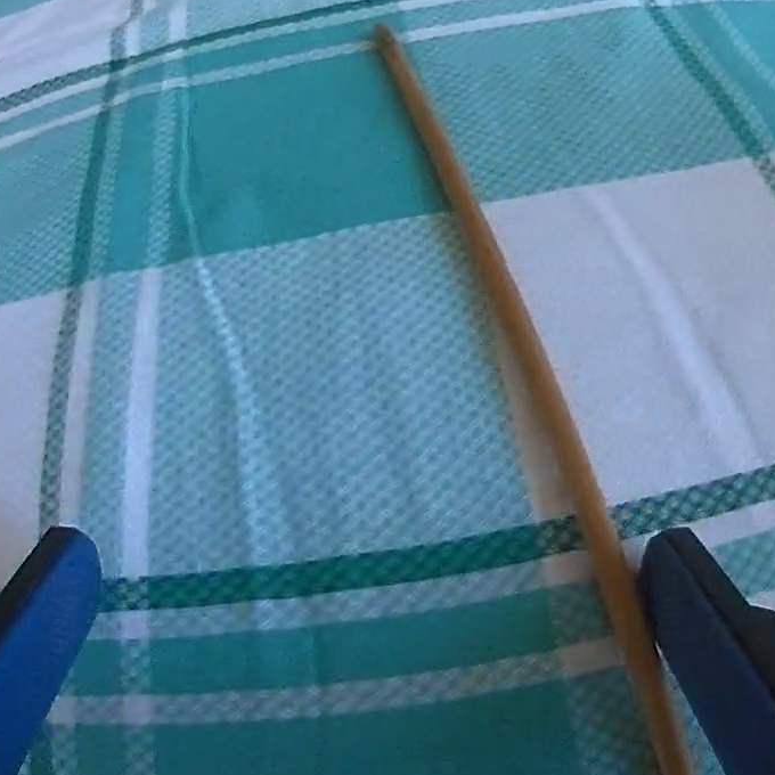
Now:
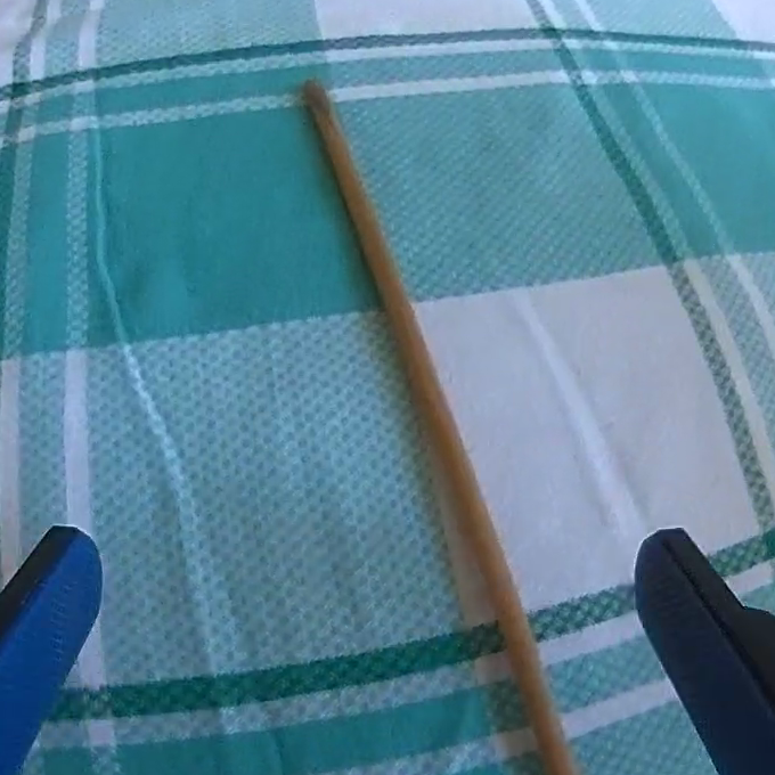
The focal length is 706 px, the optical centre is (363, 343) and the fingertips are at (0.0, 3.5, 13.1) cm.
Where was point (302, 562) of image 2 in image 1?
[357, 451]
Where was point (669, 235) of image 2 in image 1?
[753, 130]
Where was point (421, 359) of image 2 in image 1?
[491, 254]
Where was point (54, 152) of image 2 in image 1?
[144, 109]
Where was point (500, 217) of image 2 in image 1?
[573, 123]
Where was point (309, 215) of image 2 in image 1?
[379, 138]
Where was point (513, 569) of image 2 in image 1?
[592, 459]
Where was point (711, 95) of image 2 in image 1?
out of view
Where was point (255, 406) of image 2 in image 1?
[320, 304]
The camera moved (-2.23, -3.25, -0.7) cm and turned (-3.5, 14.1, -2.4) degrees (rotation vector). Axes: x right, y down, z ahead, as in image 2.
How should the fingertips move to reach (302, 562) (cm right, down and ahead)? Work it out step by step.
Match in image 1: (357, 451)
Lens distortion: small
Without the rotation = (357, 451) rotated by (3.5, -14.1, 2.4) degrees = (176, 406)
Parallax in y = 406 - 562 = -156 px
Pixels from centre = 406 - 343 = 63 px
Depth = (focal length * move down - pixels from centre * move ahead) / parallax = (706 * (-3.25) - 63 * (-0.7)) / (-156) = (-2294.5 - (-44.1)) / (-156) = -2250.4 / (-156) = 14.4 cm
Right of the camera = (x - centre x) * depth / focal length = (302 - 363) * 14.4 / 706 = -1.2 cm
Down from the camera = (y - centre y) * depth / focal length = (562 - 343) * 14.4 / 706 = 4.5 cm
Offset = (right, down, depth) - fingertips = (-1.2, 4.5, 14.4) - (0.0, 3.5, 13.1) = (-1.2, 1.0, 1.3) cm
Would closing now pinch that exact spot? maybe
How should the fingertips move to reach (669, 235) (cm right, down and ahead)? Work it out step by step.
Match in image 1: (753, 130)
Lens distortion: too large to triangulate
Estimated depth ≈ 18.4 cm
Right of the camera ≈ 8.6 cm
Down from the camera ≈ -3.1 cm
Offset = (right, down, depth) - fingertips = (8.6, -3.1, 18.4) - (0.0, 3.5, 13.1) = (8.6, -6.6, 5.3) cm
Would closing now pinch that exact spot? no
